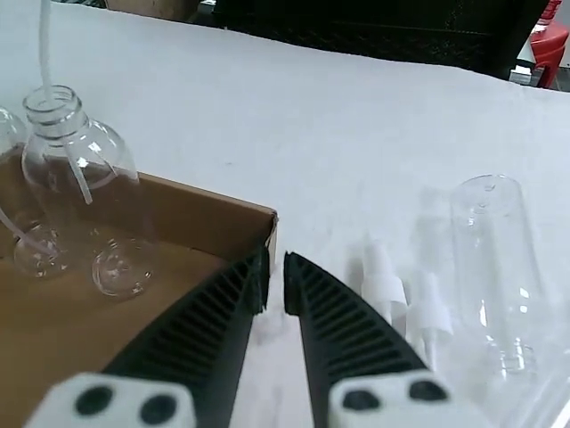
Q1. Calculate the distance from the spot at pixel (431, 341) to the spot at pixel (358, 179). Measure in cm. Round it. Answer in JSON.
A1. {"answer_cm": 12}

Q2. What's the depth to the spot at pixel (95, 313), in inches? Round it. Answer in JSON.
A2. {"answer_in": 8}

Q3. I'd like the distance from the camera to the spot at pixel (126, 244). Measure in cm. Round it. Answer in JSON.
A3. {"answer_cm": 23}

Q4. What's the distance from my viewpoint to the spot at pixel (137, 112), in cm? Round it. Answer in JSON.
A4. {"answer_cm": 33}

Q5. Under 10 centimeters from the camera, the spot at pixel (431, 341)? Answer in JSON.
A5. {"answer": false}

